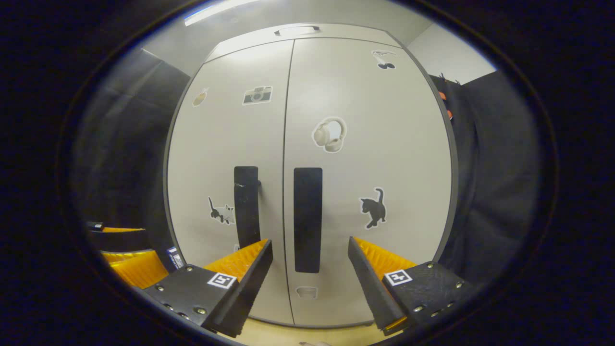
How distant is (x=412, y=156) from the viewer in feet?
0.560

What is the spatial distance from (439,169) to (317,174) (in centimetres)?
18.4

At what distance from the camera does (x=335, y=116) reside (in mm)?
186

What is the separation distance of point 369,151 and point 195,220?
0.994 ft

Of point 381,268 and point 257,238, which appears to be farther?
point 257,238

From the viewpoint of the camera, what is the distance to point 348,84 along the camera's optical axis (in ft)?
0.605

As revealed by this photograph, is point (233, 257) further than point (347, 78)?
No

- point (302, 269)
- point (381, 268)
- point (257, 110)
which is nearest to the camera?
point (381, 268)

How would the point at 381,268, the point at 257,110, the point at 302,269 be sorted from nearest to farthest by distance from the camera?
the point at 381,268, the point at 302,269, the point at 257,110

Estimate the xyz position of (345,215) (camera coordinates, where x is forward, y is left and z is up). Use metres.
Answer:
(0.181, -0.047, -0.054)

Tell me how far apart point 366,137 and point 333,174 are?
69 millimetres

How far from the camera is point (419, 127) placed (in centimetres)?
16.9

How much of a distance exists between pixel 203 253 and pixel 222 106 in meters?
0.305

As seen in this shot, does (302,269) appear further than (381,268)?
Yes

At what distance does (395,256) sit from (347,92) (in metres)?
0.229

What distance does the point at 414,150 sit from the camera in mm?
170

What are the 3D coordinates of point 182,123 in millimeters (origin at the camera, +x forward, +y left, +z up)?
(212, 249, 119)

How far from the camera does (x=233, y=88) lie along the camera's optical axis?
208 millimetres

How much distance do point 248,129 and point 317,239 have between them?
0.188 m

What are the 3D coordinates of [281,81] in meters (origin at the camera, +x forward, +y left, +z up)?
(0.198, 0.042, 0.171)

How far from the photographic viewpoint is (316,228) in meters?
0.158

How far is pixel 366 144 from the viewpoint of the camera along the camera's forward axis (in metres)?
0.179

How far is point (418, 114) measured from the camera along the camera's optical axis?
0.555 feet
